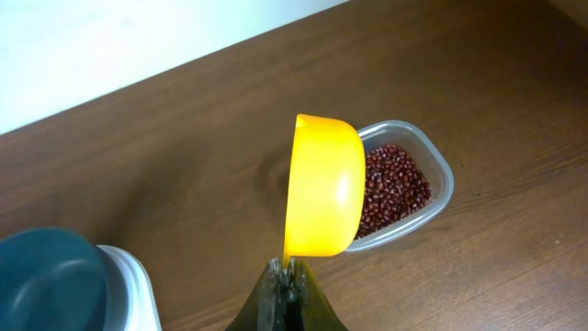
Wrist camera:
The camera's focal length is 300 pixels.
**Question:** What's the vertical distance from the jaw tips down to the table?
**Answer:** 27.3 cm.

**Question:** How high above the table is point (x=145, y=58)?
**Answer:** 3.7 cm.

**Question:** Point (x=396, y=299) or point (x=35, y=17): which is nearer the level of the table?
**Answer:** Point (x=396, y=299).

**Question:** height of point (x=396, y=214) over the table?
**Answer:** 4.4 cm.

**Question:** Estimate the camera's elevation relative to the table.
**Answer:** 37.3 cm.

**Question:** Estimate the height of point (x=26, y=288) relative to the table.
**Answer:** 4.9 cm.

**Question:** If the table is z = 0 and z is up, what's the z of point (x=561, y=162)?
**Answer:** 0.0 cm.

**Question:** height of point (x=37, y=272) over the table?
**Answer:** 5.4 cm.

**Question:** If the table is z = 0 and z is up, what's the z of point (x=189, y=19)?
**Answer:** 7.4 cm.

